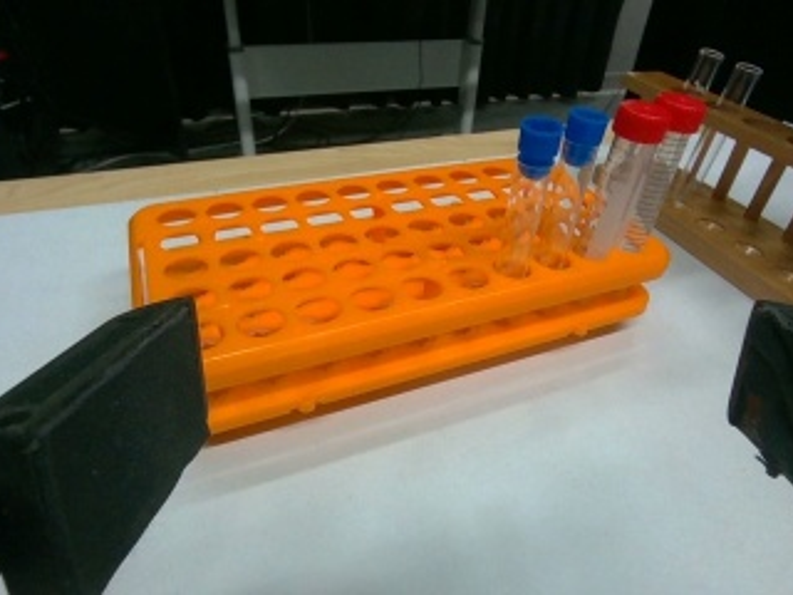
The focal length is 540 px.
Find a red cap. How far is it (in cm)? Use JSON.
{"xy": [640, 120], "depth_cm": 20.8}
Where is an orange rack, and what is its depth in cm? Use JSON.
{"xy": [355, 301], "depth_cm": 22.1}
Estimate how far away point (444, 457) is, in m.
0.220
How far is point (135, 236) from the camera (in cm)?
24.6
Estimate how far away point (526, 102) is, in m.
2.498
